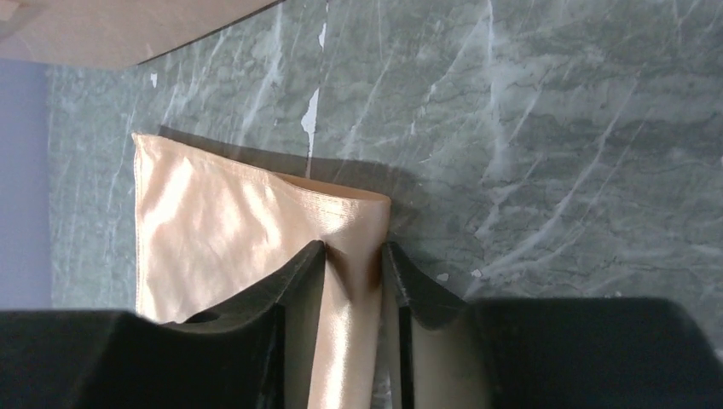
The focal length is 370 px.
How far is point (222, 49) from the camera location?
221mm

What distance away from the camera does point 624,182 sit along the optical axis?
103 mm

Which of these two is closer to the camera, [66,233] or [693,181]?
[693,181]

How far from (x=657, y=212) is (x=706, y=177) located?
0.013 m

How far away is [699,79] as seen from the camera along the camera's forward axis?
92 mm

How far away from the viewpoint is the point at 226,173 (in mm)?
219

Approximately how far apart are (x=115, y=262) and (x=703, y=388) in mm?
432

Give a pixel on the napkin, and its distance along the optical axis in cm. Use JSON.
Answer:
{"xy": [213, 221], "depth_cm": 23.3}

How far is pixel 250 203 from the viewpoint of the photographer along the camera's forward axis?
0.672 ft

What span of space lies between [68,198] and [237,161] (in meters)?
0.367

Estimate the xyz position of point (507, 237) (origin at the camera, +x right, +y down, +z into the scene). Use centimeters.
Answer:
(4.7, 1.2, 12.5)

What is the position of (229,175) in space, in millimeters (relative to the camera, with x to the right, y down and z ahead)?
(-81, -16, 216)

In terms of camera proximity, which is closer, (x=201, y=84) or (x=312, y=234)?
(x=312, y=234)

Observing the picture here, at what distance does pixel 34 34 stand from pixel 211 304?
179 mm

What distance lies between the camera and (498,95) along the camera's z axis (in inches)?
4.86

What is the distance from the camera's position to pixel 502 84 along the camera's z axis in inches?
4.82

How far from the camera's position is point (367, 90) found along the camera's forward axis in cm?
15.7

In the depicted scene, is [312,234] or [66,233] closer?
[312,234]
